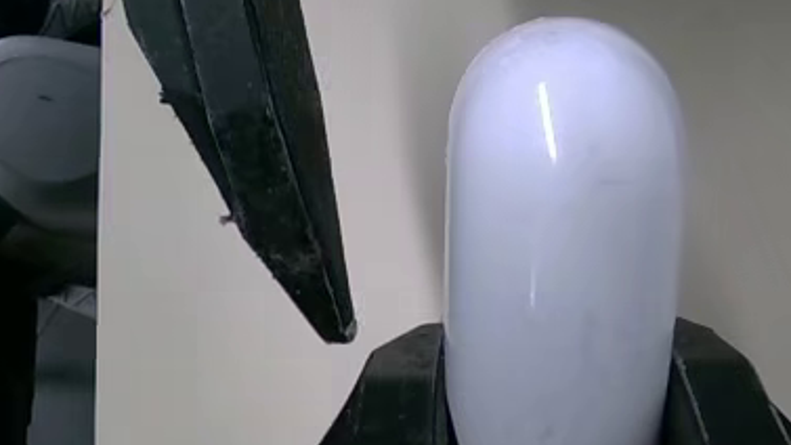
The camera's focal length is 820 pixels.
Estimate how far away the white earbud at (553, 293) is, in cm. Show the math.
True size ≈ 2.0 cm
Endpoints: (447, 290), (676, 297)
Size in pixels = √((676 - 447)² + (297 - 290)²) = 229 px
Distance = focal length · true size / size in pixels = 820 · 2.0 / 229 = 7.2 cm
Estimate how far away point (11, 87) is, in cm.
31.9
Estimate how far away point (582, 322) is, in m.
0.07
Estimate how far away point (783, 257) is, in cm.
15.0
